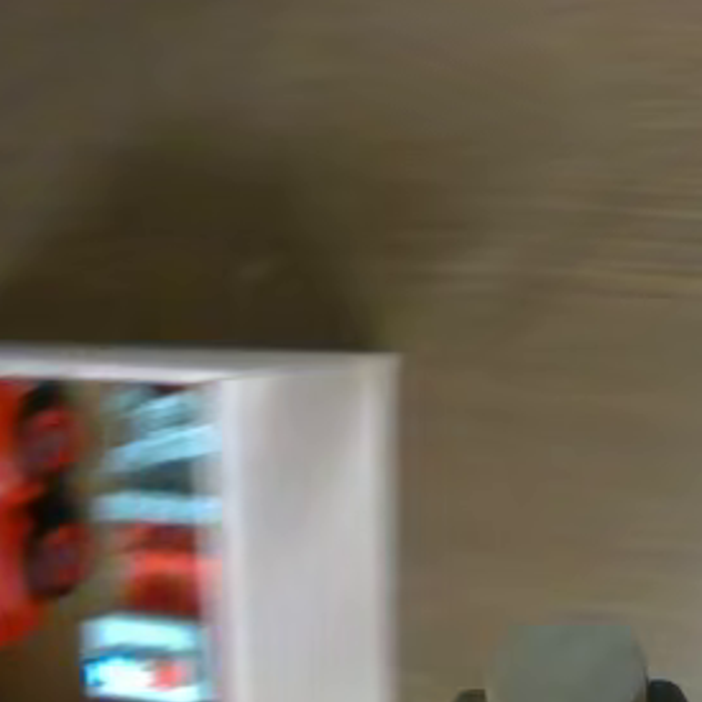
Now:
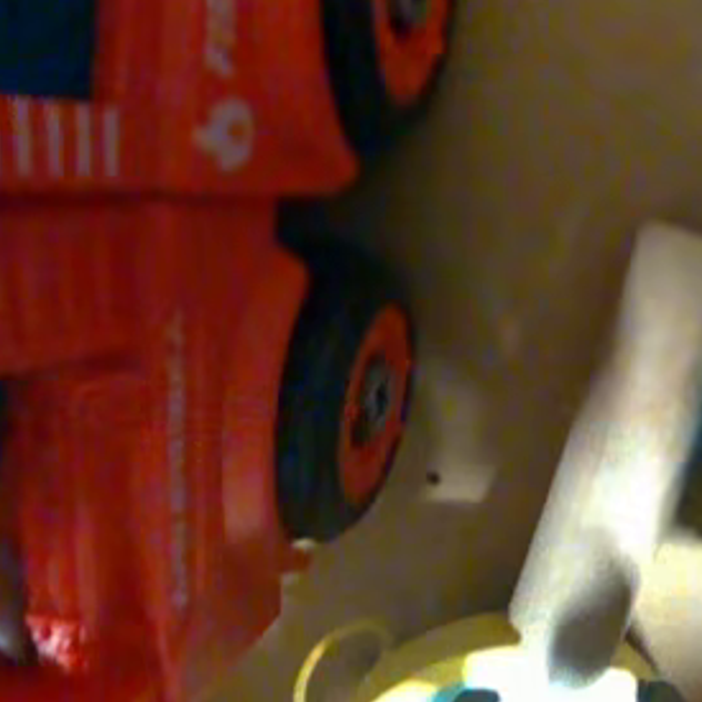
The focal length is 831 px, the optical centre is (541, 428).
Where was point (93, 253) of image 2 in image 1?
out of view
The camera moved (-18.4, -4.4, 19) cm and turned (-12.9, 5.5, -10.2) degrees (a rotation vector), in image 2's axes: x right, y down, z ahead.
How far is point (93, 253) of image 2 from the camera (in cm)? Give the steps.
Same point in image 1: out of view, so can't triangulate
Estimated depth ≈ 5.7 cm
